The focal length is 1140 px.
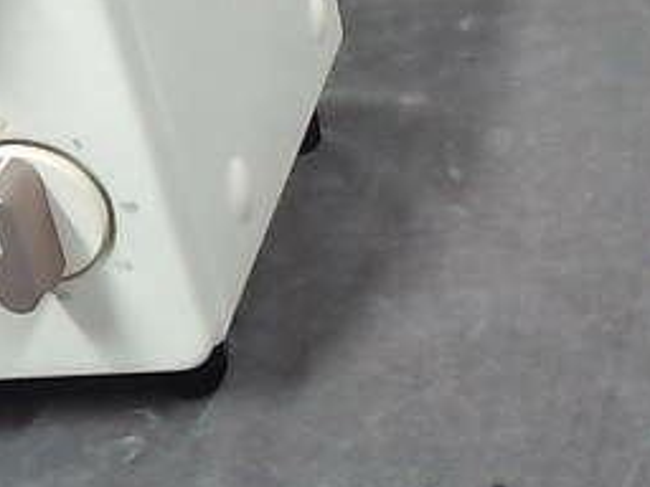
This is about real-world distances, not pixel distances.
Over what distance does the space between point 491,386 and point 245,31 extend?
4.99 inches

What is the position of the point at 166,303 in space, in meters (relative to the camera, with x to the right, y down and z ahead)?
(-0.039, 0.015, 0.291)

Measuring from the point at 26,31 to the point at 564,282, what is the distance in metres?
0.178

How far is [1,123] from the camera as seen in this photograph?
0.268m

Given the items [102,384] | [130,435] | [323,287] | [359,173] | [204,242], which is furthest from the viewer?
[359,173]

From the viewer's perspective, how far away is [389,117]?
18.37 inches

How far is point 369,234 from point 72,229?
13.8cm

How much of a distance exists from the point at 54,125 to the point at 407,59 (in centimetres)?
27.1

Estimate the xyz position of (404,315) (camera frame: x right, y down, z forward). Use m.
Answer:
(0.025, 0.022, 0.352)

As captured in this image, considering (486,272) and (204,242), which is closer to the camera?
(204,242)

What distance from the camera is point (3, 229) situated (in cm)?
26.2

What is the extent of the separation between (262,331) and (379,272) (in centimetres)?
4.4

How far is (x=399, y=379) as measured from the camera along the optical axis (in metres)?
0.328

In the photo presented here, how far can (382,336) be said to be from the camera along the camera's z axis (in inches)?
13.60

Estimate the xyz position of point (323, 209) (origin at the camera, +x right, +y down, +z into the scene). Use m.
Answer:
(0.000, -0.012, 0.414)

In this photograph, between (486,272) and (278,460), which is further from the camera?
(486,272)

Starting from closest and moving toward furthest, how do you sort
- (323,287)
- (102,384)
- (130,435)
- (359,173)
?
(130,435) < (102,384) < (323,287) < (359,173)

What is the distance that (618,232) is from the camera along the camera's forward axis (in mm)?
371

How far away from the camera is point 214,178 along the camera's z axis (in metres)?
0.307

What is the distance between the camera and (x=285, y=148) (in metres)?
0.380

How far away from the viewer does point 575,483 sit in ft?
0.920

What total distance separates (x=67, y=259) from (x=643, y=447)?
0.495 ft

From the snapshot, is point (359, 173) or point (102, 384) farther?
point (359, 173)
